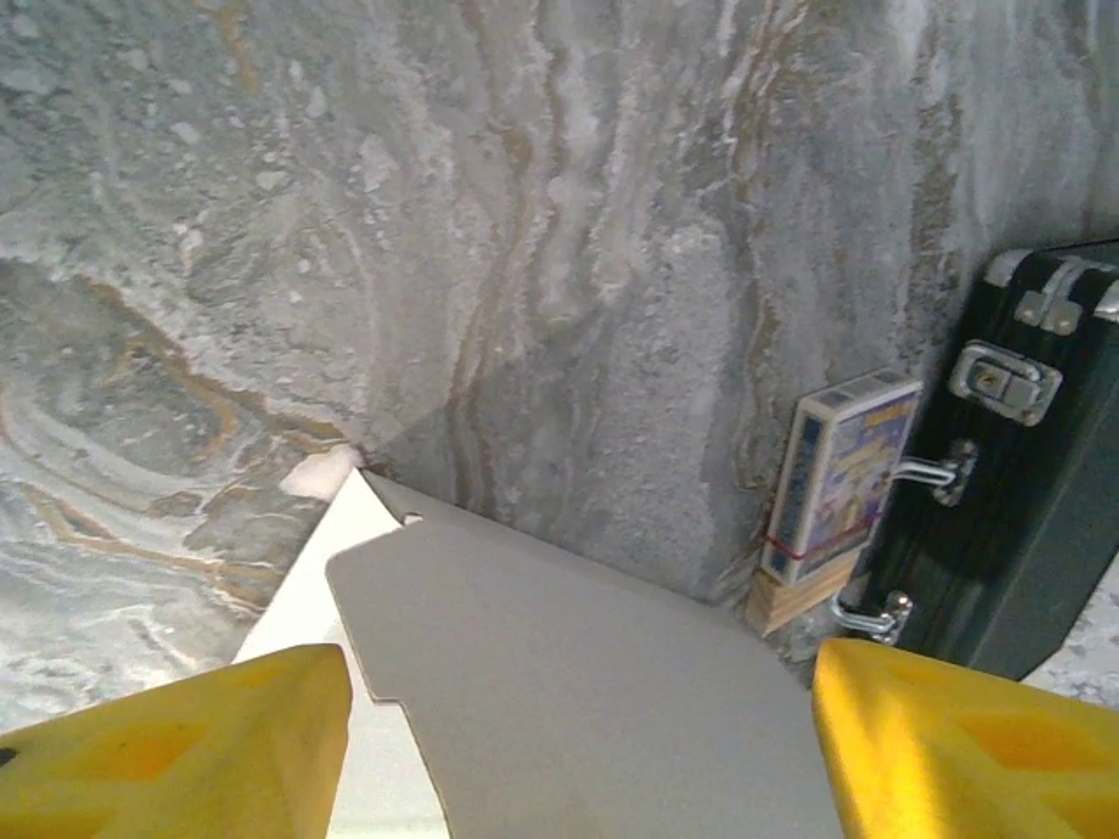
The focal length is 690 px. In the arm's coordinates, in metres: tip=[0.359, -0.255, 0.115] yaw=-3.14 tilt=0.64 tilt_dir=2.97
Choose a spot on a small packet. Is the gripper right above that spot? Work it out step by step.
Small packet: at (841, 490)
Going straight down, the gripper lands at: (331, 397)
Gap right in the image ≈ 0.190 m
Gap up in the image ≈ -0.097 m
Image right, in the arm's axes = (cos(yaw), sin(yaw)) = (cos(-3.14), sin(-3.14)) = (-1.000, -0.002)
Image up, in the arm's axes = (-sin(yaw), cos(yaw)) = (0.002, -1.000)
Move = gap right × image right + gap up × image up = 0.190 × (-1.000, -0.002) + (-0.097) × (0.002, -1.000) = (-0.190, 0.097) m
Target = tip + move = (0.359, -0.255) + (-0.190, 0.097) = (0.169, -0.158) m
Length of the move = √((-0.190)² + 0.097²) = 0.213 m
Lined up (within 0.02 m)? 0.213 ≥ 0.02, so no
